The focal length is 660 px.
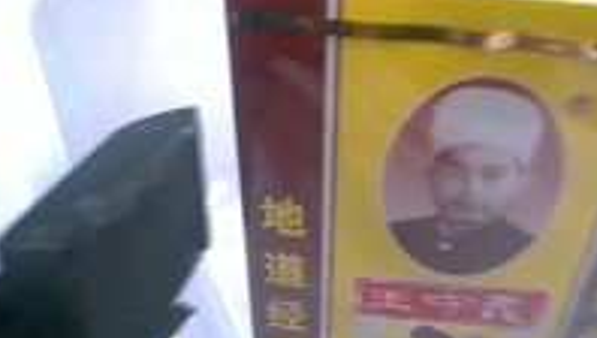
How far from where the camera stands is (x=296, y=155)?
0.082 m

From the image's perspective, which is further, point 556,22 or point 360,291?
point 360,291

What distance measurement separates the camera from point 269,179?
0.085 metres

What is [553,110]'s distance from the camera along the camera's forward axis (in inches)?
2.83

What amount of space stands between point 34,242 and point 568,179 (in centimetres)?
5.9

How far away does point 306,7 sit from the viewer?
6.9 centimetres

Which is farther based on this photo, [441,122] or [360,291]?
[360,291]

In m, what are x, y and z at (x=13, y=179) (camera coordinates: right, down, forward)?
(-0.095, 0.003, 0.239)

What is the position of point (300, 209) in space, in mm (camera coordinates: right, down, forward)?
(1, 5, 89)

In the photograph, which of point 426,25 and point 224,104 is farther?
point 224,104

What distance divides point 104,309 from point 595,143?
0.057m

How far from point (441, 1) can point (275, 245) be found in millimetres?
44

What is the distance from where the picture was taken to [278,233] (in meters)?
0.092

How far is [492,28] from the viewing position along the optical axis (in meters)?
0.067

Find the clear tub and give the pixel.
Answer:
[134, 19]

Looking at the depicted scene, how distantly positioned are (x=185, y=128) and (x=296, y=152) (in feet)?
0.058

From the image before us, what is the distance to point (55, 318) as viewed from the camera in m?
0.069

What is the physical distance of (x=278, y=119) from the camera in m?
0.079
